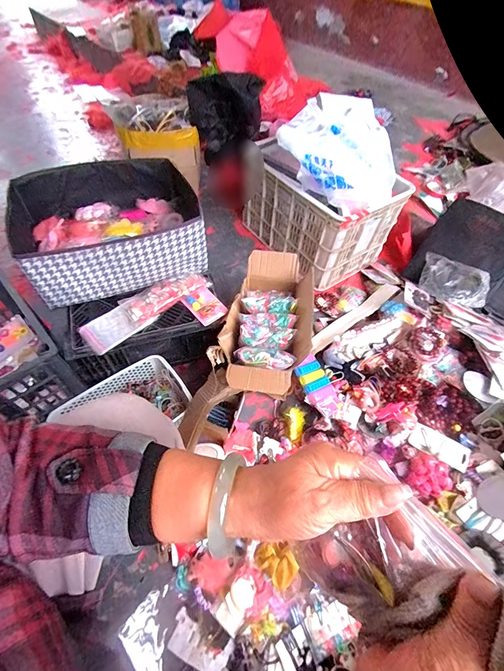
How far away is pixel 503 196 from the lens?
43.00 inches

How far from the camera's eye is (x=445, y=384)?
82.2cm

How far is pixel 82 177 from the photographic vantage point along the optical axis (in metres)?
0.84

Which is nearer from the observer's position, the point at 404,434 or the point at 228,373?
the point at 228,373

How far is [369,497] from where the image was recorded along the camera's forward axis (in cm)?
20.5

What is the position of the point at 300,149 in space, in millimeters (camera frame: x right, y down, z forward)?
(133, -508, 843)

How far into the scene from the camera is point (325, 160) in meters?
0.88

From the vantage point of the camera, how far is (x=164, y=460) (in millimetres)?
255

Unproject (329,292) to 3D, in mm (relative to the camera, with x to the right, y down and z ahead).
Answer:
(278, -152, 1105)

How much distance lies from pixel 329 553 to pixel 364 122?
3.755ft

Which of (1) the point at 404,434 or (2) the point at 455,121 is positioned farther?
(2) the point at 455,121

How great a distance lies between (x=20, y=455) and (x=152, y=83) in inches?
90.84

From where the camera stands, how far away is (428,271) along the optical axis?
1.05 meters

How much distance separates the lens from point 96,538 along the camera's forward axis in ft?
0.77

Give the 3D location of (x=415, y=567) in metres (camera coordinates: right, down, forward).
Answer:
(0.106, 0.151, 0.201)

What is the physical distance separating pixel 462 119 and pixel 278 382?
5.902 ft

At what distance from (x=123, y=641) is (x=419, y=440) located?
0.74 meters

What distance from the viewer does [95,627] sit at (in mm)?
300

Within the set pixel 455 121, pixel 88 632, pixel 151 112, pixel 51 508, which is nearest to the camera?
pixel 51 508

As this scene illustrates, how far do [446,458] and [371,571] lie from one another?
0.67 meters

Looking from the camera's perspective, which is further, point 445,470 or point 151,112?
point 151,112

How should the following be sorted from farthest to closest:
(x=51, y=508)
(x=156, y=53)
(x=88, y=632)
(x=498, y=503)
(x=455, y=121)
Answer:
(x=156, y=53), (x=455, y=121), (x=498, y=503), (x=88, y=632), (x=51, y=508)

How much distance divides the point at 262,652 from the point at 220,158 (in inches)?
65.11
